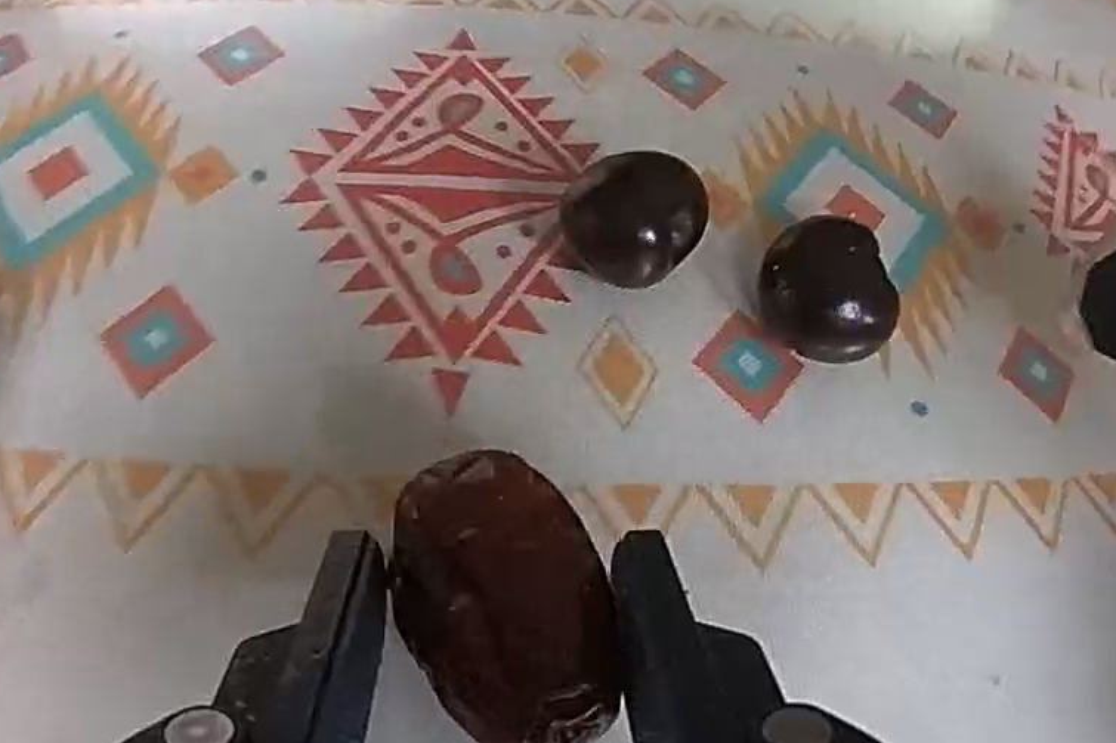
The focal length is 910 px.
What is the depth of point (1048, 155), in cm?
22.7
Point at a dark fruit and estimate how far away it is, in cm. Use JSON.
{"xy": [827, 294], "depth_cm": 16.0}
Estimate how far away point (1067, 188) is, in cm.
21.9
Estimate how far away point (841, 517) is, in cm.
15.3
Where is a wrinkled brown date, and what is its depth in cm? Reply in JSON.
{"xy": [506, 615], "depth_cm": 10.4}
